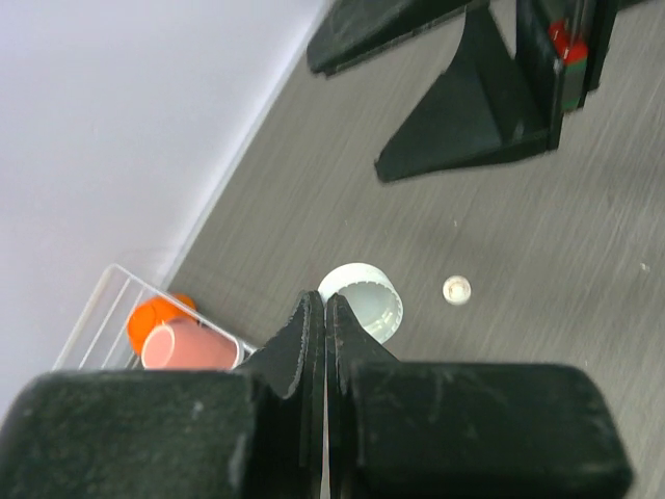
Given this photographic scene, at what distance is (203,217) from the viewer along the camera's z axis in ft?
2.387

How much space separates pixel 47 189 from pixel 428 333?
540 mm

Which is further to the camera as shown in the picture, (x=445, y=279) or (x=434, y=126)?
(x=445, y=279)

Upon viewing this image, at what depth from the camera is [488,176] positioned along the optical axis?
19.76 inches

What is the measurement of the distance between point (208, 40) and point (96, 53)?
176 mm

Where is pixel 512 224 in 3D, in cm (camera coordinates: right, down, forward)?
(20.7, -3.2, 46.9)

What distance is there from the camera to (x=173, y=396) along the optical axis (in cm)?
3.8

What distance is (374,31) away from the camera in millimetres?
127

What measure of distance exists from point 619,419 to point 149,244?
682 mm

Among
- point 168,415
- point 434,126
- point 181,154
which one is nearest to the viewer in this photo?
point 168,415

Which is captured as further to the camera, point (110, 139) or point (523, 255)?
point (110, 139)

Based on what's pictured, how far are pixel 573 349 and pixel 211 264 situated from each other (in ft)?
1.716

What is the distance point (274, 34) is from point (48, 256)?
528mm

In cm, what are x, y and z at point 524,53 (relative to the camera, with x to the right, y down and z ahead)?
(8.5, -8.8, 18.0)

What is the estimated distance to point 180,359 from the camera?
480mm

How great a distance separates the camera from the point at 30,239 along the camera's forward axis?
1.833ft

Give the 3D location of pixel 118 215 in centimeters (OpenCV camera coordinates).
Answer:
(-33.8, -5.7, 63.8)

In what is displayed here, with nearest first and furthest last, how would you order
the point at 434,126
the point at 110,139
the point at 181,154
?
the point at 434,126, the point at 110,139, the point at 181,154

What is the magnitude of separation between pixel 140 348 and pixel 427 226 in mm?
446

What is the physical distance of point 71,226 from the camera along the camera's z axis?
591mm

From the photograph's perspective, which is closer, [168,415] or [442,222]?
[168,415]

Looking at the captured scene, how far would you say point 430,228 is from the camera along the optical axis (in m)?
0.515

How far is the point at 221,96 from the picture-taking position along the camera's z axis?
2.301 feet
